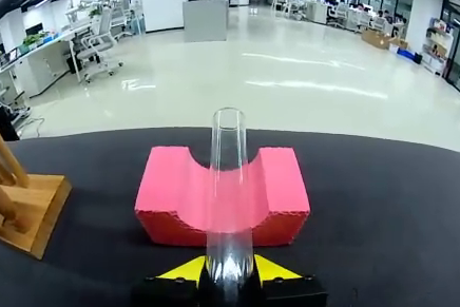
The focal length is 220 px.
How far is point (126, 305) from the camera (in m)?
0.094
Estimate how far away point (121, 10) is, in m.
3.345
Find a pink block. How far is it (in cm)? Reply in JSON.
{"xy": [171, 203], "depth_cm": 9.8}
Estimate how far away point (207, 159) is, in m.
0.167
